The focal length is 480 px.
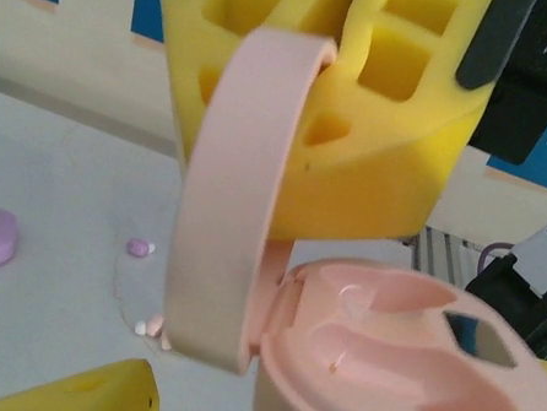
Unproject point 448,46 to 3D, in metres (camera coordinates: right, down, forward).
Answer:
(0.026, -0.024, 0.069)

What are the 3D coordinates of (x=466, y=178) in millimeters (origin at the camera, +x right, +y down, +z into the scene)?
(282, -39, 680)

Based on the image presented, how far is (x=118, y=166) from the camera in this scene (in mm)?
643

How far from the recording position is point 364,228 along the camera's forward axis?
7.8cm

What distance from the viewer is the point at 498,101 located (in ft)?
0.398

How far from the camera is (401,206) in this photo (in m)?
0.076

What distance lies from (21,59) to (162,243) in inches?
17.67

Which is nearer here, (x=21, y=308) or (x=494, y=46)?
(x=494, y=46)

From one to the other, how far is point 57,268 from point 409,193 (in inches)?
18.02

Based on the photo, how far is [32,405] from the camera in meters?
0.070

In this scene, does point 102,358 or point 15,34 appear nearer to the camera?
point 102,358

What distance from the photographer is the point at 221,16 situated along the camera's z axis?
0.082 meters

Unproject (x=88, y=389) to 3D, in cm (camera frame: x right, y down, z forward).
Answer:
(-2.7, 2.8, 7.5)

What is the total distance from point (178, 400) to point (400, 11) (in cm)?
37.0

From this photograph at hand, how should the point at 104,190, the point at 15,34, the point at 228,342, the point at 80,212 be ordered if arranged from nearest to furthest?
the point at 228,342
the point at 80,212
the point at 104,190
the point at 15,34

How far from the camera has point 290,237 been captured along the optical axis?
0.245 feet

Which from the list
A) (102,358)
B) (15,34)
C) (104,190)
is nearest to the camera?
(102,358)

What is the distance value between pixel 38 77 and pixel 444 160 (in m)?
0.836

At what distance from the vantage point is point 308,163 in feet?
0.212

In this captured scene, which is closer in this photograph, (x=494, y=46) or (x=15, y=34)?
(x=494, y=46)

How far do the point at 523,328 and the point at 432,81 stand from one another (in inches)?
13.68

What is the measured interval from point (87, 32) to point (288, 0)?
0.744m

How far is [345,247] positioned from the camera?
0.623m
